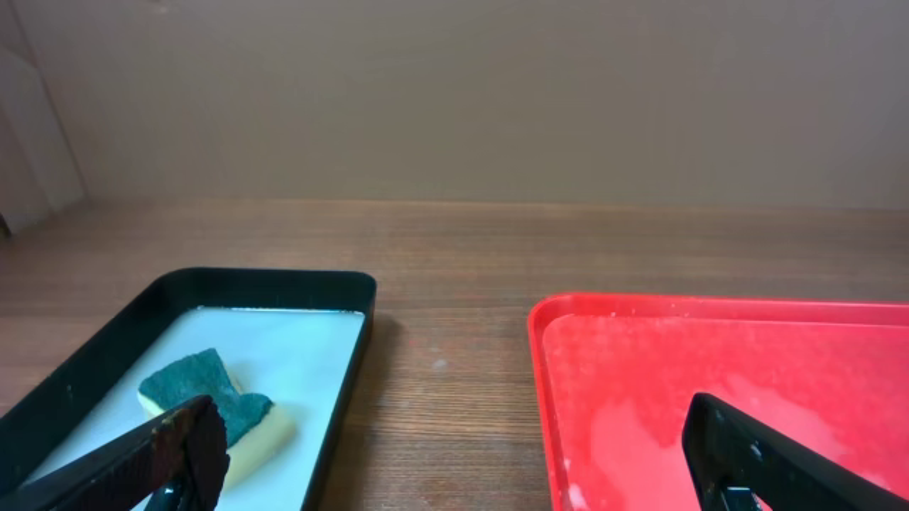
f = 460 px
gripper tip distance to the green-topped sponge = 0.265 meters
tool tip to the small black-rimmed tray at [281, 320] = 0.331 meters
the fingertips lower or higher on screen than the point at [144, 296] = lower
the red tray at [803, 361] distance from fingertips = 0.371 meters
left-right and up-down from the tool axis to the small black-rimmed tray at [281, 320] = 0.147 meters left and 0.148 meters down
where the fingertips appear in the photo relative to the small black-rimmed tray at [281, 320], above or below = below
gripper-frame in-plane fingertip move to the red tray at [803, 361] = 0.266 meters right and 0.153 meters down
